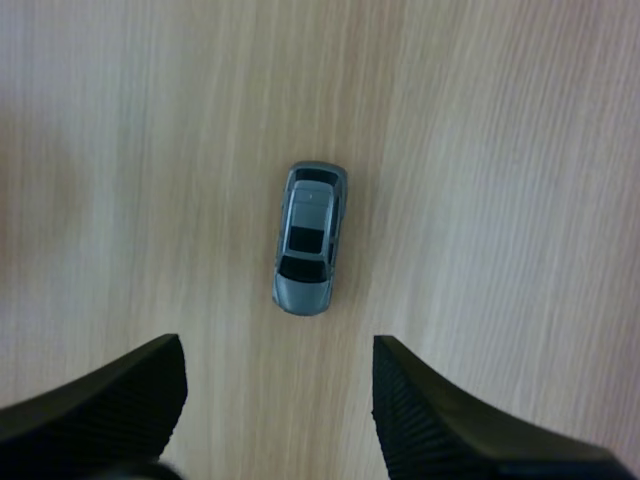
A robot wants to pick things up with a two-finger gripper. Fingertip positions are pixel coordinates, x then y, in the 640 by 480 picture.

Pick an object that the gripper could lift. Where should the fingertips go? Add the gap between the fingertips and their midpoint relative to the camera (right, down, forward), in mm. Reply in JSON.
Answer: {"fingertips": [[256, 229], [361, 245]], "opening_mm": 48, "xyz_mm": [-6, -3, 175]}

